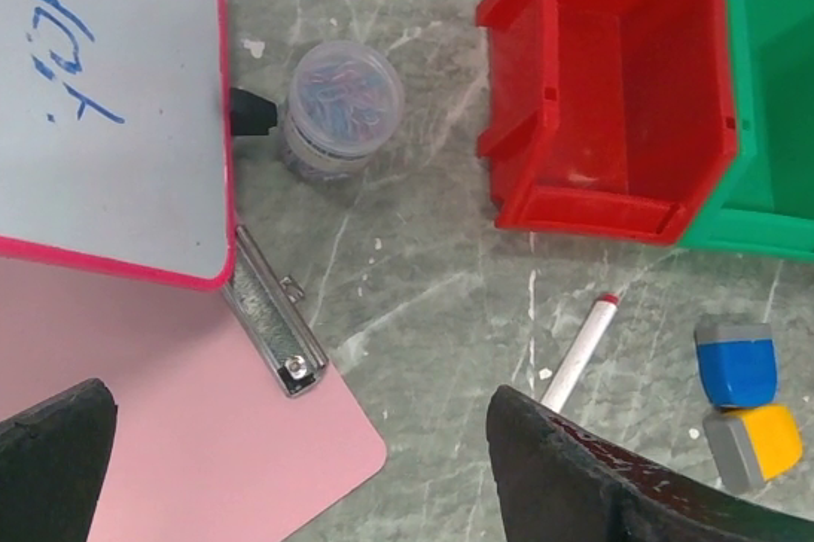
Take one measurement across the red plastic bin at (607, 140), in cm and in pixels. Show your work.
Real span ≈ 13.2 cm
Opposite edges: (491, 99), (732, 99)
Span in the image = 732 - 491 = 241 px
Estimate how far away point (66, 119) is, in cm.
23.2
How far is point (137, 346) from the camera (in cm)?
33.5
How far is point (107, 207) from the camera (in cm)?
24.8
